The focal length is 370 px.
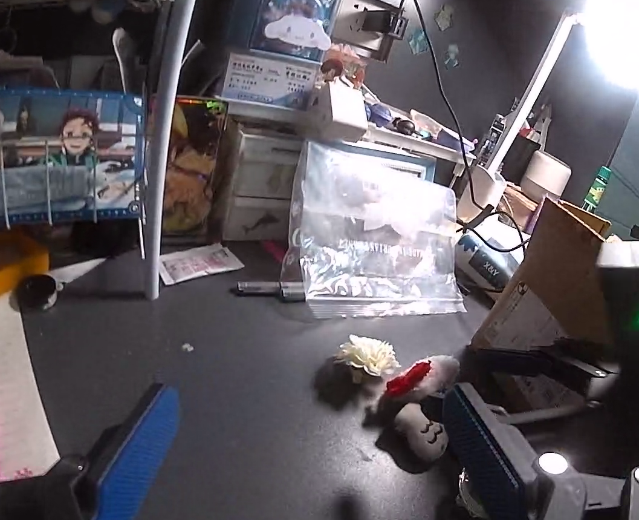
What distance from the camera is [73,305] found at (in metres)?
0.261

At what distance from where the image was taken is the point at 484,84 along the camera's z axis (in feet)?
2.009

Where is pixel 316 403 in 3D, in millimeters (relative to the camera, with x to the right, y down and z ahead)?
(-2, 105, 259)

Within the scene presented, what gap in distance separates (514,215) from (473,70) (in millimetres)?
289

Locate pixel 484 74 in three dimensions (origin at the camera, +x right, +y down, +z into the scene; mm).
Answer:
(317, -361, 598)

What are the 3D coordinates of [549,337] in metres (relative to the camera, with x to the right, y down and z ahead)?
(0.203, 0.065, 0.276)

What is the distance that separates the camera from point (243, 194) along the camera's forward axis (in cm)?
38.1

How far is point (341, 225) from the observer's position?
36.8 centimetres

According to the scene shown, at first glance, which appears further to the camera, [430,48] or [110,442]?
[430,48]

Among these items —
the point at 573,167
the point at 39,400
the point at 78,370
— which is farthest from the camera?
the point at 573,167

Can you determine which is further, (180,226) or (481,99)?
(481,99)

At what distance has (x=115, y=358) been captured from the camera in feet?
0.774

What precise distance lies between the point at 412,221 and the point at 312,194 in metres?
0.134

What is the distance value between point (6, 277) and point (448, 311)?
1.496ft

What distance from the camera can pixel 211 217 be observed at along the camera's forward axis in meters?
0.387

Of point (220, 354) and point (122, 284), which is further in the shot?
point (122, 284)

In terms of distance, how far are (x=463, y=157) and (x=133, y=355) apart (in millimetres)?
438

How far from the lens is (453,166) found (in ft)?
1.597

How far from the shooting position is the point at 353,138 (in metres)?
0.358

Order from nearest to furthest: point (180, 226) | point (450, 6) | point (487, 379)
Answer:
point (487, 379) → point (180, 226) → point (450, 6)

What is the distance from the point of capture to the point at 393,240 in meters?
0.404

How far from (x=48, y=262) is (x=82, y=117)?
0.444 feet

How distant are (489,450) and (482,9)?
0.719 m
